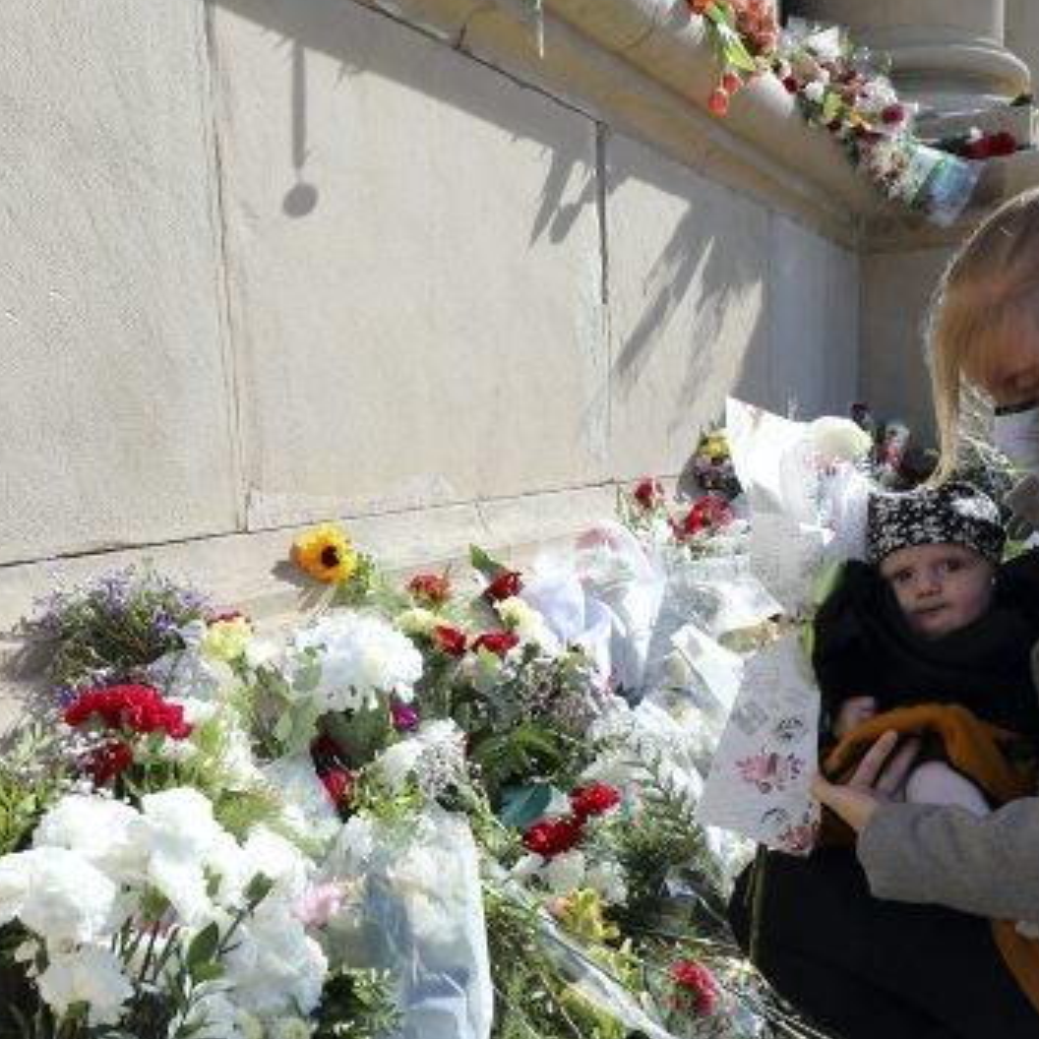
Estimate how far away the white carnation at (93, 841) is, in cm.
164.9
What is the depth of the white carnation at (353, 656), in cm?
240.6
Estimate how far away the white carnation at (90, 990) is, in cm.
151.1
